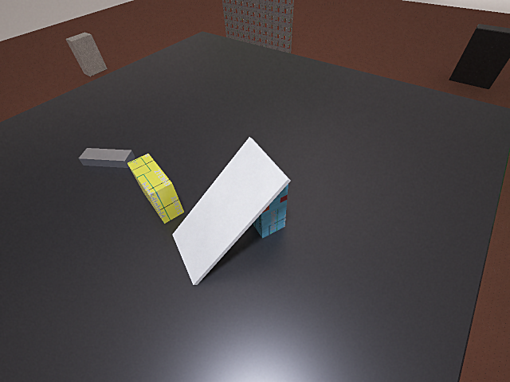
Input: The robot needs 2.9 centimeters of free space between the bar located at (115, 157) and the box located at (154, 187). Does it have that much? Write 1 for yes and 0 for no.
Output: 1
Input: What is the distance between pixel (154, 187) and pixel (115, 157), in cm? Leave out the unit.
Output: 14.4
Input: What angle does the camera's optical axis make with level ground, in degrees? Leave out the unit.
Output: 49
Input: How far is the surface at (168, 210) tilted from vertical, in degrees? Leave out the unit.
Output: 0
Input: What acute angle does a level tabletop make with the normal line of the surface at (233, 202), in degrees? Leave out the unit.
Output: 49
